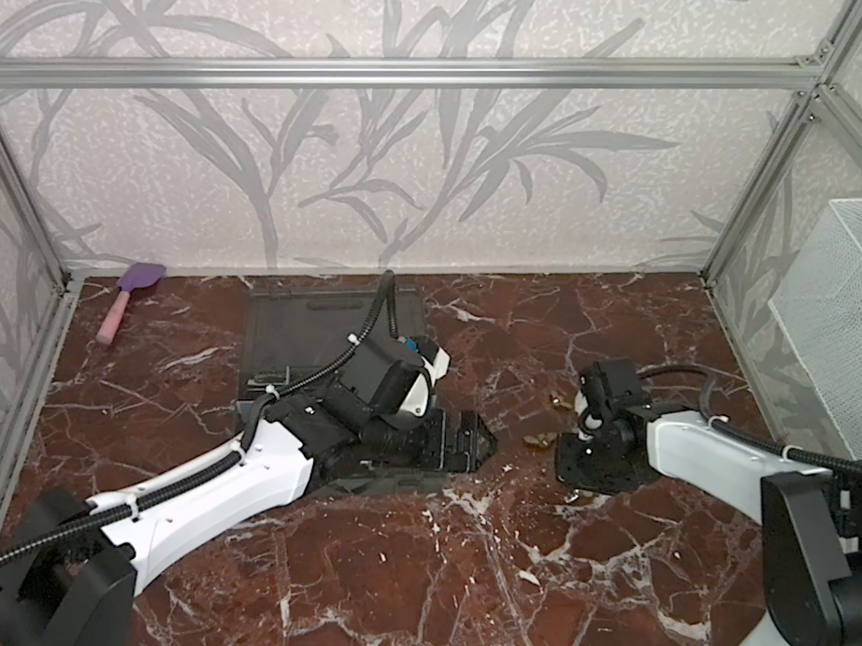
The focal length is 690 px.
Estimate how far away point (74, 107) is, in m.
1.03
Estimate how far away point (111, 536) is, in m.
0.46
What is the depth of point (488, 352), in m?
1.13
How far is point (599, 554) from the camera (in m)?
0.92
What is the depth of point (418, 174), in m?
1.13
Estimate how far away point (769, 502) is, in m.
0.51
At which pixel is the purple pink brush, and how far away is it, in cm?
(140, 276), 124.9 cm
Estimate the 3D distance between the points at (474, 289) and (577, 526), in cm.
45.7
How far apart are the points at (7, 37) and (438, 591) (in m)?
0.94
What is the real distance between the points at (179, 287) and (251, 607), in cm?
58.8
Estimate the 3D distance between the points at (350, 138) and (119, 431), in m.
0.57
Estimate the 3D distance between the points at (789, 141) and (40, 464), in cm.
121.1
